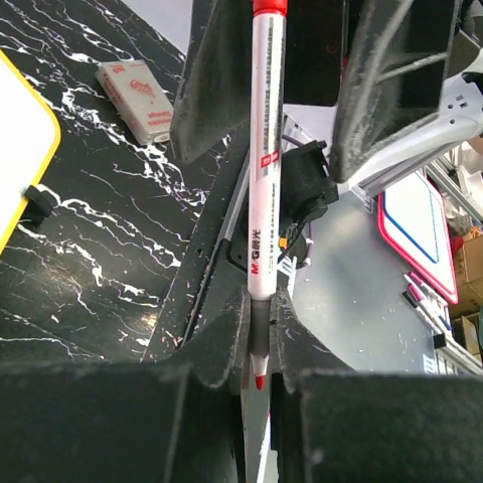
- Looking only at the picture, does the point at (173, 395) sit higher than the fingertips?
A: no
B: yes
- A
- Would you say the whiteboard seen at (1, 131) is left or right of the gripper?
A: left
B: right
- A
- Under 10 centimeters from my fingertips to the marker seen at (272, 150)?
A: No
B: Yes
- B
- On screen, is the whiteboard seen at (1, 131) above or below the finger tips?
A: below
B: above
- B
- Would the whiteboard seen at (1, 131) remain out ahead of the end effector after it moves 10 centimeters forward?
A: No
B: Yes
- B
